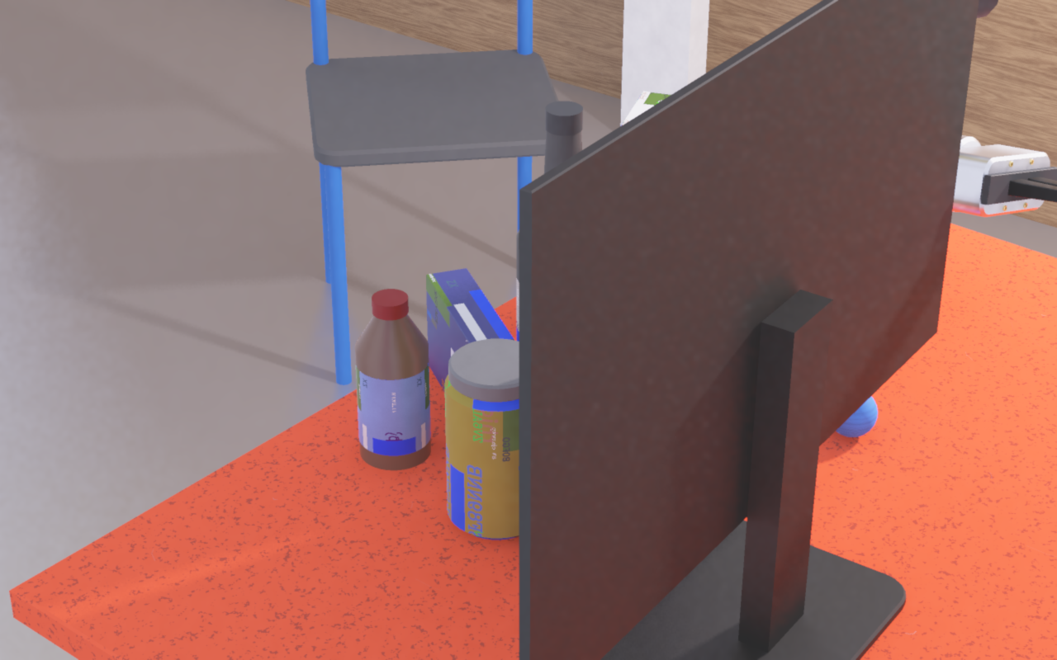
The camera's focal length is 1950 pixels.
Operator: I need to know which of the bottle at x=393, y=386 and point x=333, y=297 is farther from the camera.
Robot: point x=333, y=297
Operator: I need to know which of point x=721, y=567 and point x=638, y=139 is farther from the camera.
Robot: point x=721, y=567
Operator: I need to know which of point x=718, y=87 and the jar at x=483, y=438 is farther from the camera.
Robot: jar at x=483, y=438
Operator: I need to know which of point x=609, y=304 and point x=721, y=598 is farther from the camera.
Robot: point x=721, y=598
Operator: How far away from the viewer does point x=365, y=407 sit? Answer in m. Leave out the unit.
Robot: 1.62
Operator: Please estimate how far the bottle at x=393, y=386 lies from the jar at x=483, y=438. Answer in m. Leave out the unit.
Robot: 0.13
